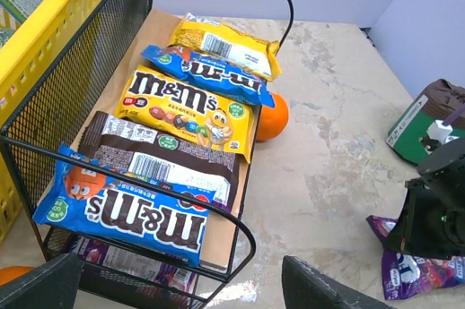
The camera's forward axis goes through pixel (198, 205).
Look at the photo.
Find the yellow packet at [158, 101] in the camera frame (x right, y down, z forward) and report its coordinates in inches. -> (-1.4, -3.6, 12.1)
